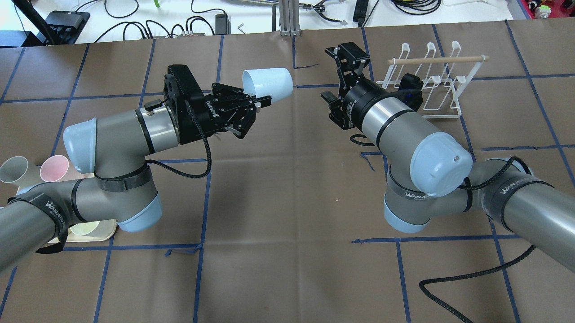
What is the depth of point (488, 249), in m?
0.751
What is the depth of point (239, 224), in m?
0.811
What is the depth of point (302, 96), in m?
0.965
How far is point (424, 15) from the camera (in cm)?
118.1
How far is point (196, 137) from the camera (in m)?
0.527
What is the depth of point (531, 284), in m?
0.723
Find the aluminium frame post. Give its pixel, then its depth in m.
(289, 27), 1.036 m
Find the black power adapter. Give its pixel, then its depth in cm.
(223, 28), 118.4 cm
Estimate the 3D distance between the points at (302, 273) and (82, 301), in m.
0.531
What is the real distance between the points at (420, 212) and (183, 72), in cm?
41.9
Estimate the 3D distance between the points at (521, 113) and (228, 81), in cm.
87.6
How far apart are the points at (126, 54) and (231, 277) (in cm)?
84.5
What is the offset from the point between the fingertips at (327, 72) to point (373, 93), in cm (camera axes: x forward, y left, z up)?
-13.5, -5.3, -7.0
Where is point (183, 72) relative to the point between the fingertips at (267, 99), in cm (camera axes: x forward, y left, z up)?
-12.6, 12.1, 1.6
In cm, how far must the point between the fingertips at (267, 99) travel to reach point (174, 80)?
19.0
